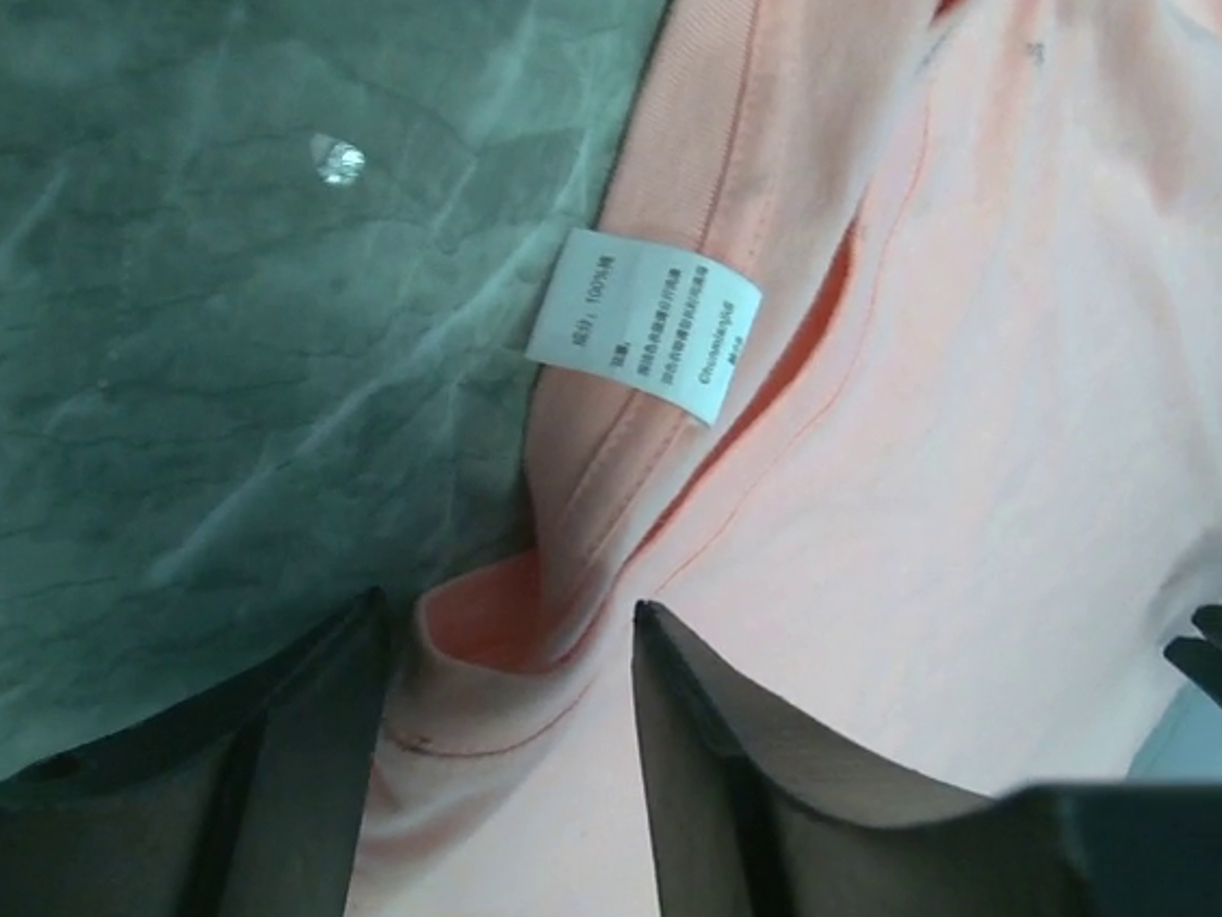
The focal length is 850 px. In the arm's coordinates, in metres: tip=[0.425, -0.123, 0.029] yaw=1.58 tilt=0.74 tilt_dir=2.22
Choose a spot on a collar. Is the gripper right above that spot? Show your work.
Collar: pixel (482, 618)
Spot straight below the gripper: (483, 596)
Error right in the image ≈ -0.001 m
Error up in the image ≈ -0.003 m
Image right, in the arm's axes = (cos(yaw), sin(yaw)) = (cos(1.58), sin(1.58)) = (-0.009, 1.000)
Image up, in the arm's axes = (-sin(yaw), cos(yaw)) = (-1.000, -0.009)
Move = error right × image right + error up × image up = -0.001 × (-0.009, 1.000) + (-0.003) × (-1.000, -0.009) = (0.003, -0.001) m
Goal = tip + move = (0.425, -0.123) + (0.003, -0.001) = (0.428, -0.124) m
Length of the move = √(0.003² + (-0.001)²) = 0.003 m
Lined up (within 0.02 m)? 0.003 < 0.02, so yes
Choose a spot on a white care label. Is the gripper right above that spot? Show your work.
White care label: pixel (646, 324)
Spot straight below the gripper: (483, 596)
Error right in the image ≈ 0.024 m
Error up in the image ≈ 0.050 m
Image right, in the arm's axes = (cos(yaw), sin(yaw)) = (cos(1.58), sin(1.58)) = (-0.009, 1.000)
Image up, in the arm's axes = (-sin(yaw), cos(yaw)) = (-1.000, -0.009)
Move = error right × image right + error up × image up = 0.024 × (-0.009, 1.000) + 0.050 × (-1.000, -0.009) = (-0.050, 0.024) m
Goal = tip + move = (0.425, -0.123) + (-0.050, 0.024) = (0.375, -0.099) m
Length of the move = √((-0.050)² + 0.024²) = 0.055 m
Lined up (within 0.02 m)? 0.055 ≥ 0.02, so no
